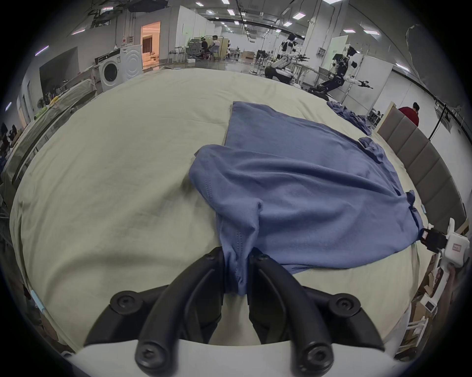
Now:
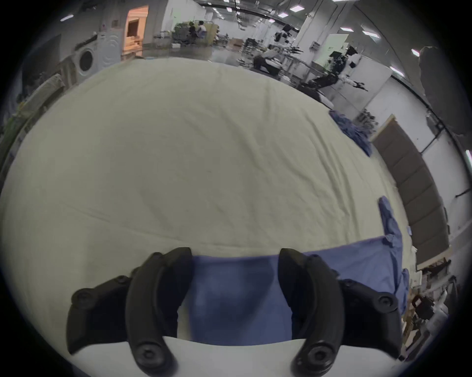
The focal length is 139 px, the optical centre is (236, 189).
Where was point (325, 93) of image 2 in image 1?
[333, 96]
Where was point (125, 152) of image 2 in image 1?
[186, 102]
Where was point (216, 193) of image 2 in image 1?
[234, 113]
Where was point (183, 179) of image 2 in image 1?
[218, 108]
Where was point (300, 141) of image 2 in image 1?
[287, 107]
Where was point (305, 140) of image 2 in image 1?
[292, 108]
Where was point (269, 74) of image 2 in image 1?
[279, 81]
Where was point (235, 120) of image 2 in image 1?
[244, 96]
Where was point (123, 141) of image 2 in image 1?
[184, 99]
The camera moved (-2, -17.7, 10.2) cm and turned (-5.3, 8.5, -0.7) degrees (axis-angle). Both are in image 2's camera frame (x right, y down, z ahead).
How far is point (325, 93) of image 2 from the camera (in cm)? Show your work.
Same point in image 1: (333, 96)
Lens distortion: too large to triangulate
Estimated depth ≈ 250.4 cm
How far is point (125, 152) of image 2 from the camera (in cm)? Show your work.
Same point in image 1: (186, 102)
Lens distortion: too large to triangulate
Estimated depth ≈ 11.9 cm
